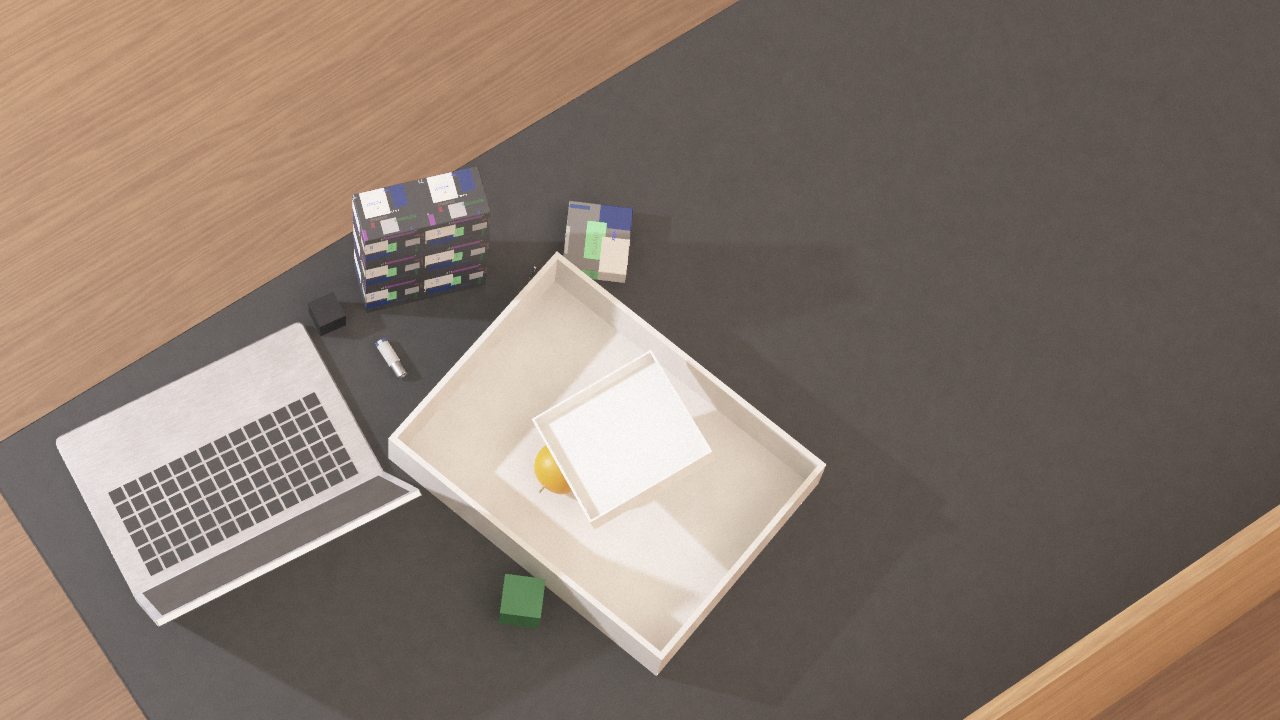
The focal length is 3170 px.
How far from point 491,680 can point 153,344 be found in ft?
3.393

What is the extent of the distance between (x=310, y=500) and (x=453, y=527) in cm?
16.7

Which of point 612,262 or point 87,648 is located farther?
point 87,648

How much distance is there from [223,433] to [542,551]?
0.392 m

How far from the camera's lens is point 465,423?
3.678m

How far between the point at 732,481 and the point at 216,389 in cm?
60.7

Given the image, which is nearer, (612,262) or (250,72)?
(612,262)

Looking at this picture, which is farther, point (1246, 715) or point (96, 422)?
point (1246, 715)

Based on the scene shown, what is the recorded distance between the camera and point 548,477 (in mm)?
3611

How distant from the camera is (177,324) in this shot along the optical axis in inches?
173.64

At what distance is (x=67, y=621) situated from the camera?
4.260m

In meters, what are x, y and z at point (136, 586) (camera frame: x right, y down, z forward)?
(-0.569, 0.256, 3.577)

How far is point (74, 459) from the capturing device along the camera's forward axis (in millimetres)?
3621

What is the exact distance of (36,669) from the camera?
4236 mm

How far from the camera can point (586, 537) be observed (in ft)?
11.954

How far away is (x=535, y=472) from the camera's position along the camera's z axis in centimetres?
362.8

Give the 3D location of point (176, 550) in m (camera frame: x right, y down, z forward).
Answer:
(-0.526, 0.216, 3.593)
